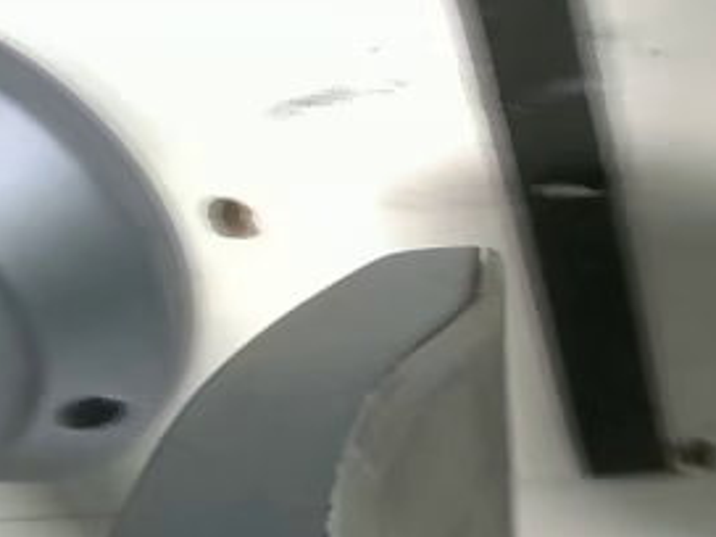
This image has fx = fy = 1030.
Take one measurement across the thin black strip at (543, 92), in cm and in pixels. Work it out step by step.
Actual size ≈ 1.7 cm
Edge pixels: (490, 105), (593, 81)
Apparent size = sqrt((593 - 490)^2 + (105 - 81)^2) = 106 px
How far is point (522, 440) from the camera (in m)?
0.217
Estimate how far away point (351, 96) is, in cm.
17.3
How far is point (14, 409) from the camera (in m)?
0.185
